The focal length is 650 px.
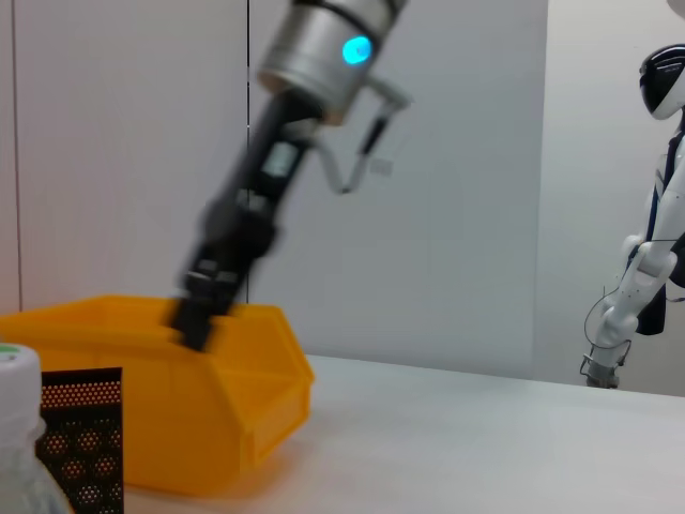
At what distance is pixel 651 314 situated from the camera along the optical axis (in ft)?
6.519

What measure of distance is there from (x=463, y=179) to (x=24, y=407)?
0.760 meters

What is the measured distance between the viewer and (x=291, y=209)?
0.927 meters

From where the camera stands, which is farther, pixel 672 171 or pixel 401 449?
pixel 672 171

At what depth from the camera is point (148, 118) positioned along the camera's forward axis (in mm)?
731

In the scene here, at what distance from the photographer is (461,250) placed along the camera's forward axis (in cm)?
85.9

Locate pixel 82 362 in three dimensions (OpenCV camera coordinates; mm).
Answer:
(-182, 74, 474)

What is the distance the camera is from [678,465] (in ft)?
1.793

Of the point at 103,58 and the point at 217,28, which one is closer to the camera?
the point at 103,58

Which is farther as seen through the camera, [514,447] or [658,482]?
[514,447]

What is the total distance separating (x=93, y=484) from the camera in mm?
342

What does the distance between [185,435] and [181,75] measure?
1.600ft

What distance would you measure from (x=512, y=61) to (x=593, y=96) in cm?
155.1

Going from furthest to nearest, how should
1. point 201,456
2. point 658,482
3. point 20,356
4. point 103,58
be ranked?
1. point 103,58
2. point 658,482
3. point 201,456
4. point 20,356

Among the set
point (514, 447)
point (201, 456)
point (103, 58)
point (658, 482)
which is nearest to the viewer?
point (201, 456)

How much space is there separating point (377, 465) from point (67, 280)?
335mm

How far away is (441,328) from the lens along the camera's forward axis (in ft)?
2.864

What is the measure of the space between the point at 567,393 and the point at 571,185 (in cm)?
164.8

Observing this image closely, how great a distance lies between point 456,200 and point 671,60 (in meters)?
1.409

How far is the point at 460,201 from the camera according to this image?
85.6cm

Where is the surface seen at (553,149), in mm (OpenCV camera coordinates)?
(751, -381, 2256)

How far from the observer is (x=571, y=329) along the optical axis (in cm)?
228.5

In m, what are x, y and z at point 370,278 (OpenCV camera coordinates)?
(0.049, 0.026, 0.897)
